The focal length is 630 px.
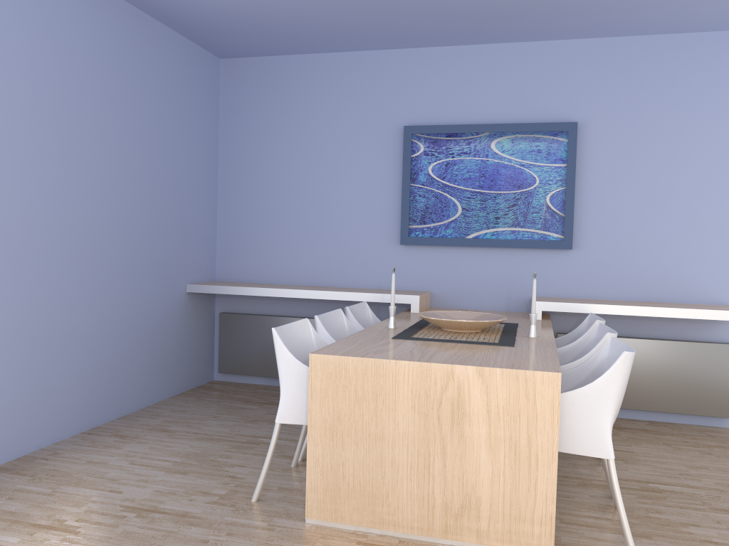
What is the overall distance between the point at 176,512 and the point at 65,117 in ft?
7.47

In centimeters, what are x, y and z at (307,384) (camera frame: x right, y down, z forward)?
(-25, 49, 280)

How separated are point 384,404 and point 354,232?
2591 mm

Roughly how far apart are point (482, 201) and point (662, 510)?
2.44 meters

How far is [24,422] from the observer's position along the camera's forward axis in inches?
133

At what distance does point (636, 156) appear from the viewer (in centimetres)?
443

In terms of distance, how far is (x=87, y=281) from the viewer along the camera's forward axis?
3.80 metres

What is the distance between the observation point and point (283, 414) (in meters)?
2.83

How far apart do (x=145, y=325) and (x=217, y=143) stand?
1.72 meters

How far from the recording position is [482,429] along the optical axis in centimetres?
245

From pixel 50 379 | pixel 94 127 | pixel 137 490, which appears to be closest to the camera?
pixel 137 490

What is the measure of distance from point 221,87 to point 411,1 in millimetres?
2008

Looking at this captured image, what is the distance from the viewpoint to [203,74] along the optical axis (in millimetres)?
4996

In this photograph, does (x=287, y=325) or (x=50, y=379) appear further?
(x=50, y=379)

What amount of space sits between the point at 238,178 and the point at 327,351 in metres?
2.93

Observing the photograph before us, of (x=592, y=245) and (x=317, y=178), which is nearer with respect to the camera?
(x=592, y=245)

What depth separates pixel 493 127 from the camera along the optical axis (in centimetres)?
461

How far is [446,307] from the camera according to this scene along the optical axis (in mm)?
4816

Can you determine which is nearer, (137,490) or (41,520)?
(41,520)

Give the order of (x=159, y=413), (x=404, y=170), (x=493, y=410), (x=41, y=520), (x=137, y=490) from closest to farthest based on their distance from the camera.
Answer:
(x=493, y=410)
(x=41, y=520)
(x=137, y=490)
(x=159, y=413)
(x=404, y=170)

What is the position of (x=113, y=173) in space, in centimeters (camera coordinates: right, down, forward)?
(-159, -63, 399)

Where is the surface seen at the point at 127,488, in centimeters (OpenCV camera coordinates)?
(-112, 101, 297)

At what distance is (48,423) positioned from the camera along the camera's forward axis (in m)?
3.53
